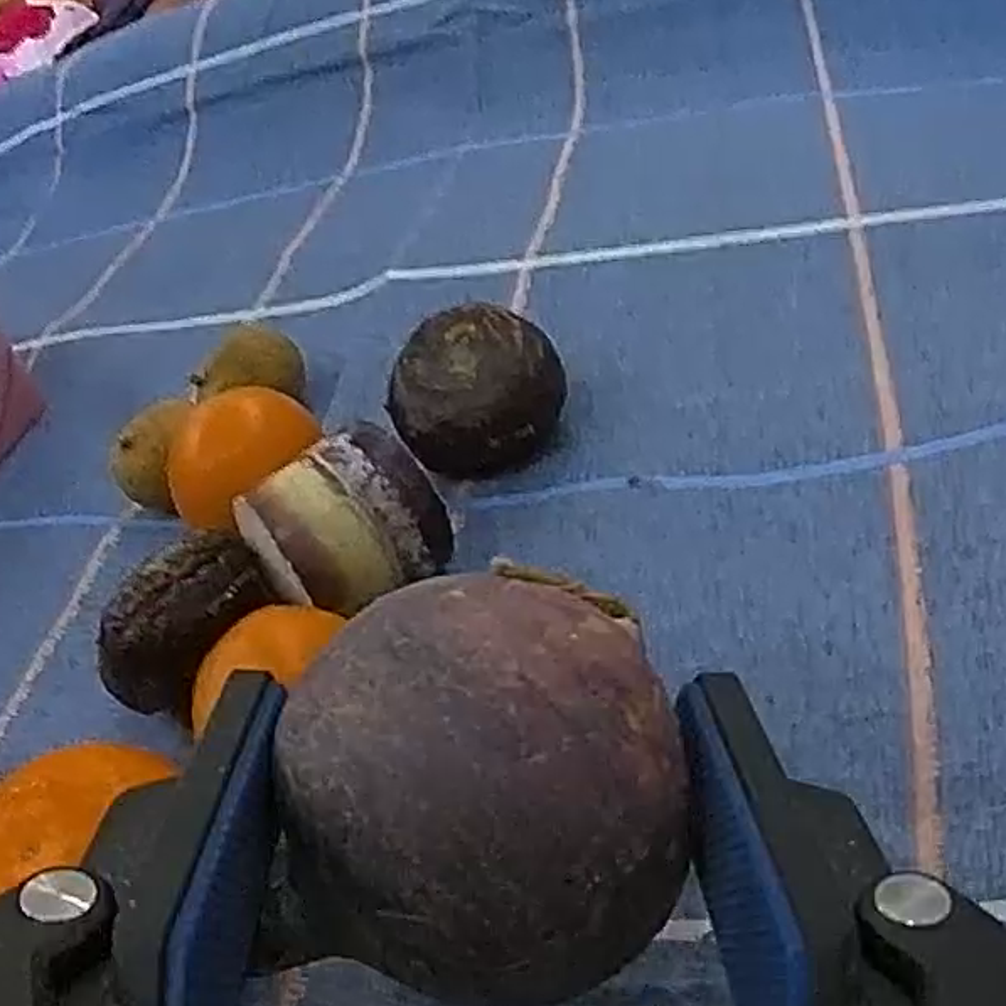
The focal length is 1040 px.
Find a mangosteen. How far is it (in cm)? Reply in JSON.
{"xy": [486, 821], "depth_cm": 9.1}
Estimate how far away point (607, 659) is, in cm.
10.0
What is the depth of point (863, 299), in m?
0.227
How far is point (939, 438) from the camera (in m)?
0.183
